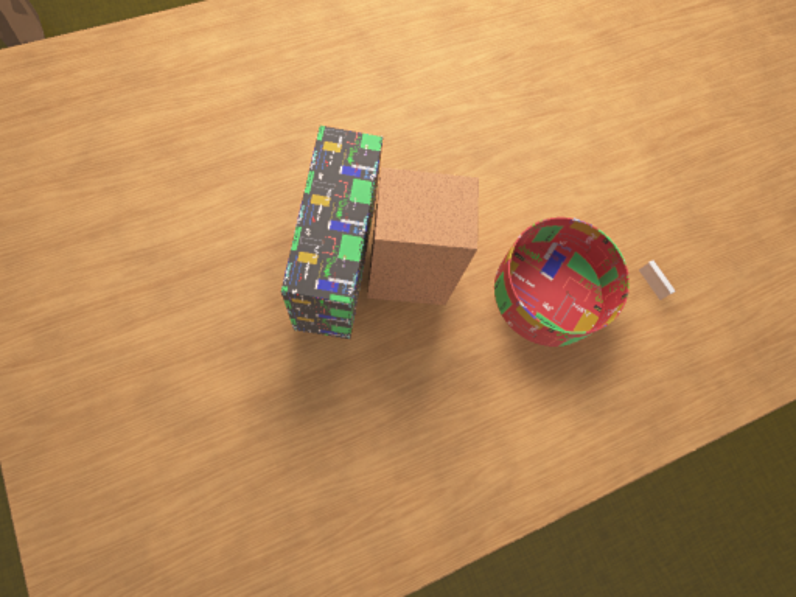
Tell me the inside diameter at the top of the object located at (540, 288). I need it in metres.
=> 0.151 m
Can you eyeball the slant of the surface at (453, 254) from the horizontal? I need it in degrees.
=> 88°
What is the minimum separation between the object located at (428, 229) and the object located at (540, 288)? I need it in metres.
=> 0.064 m
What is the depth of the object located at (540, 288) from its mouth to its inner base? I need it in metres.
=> 0.069 m
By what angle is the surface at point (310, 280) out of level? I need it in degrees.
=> 0°
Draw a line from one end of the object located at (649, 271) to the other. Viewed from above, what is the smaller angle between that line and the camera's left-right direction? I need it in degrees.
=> 61°
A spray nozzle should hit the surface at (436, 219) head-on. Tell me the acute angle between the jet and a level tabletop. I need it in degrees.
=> 90°
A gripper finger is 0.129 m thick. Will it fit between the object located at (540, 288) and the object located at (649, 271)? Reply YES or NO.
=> NO
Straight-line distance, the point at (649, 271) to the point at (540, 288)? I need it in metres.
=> 0.155 m
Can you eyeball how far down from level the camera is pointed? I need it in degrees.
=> 71°
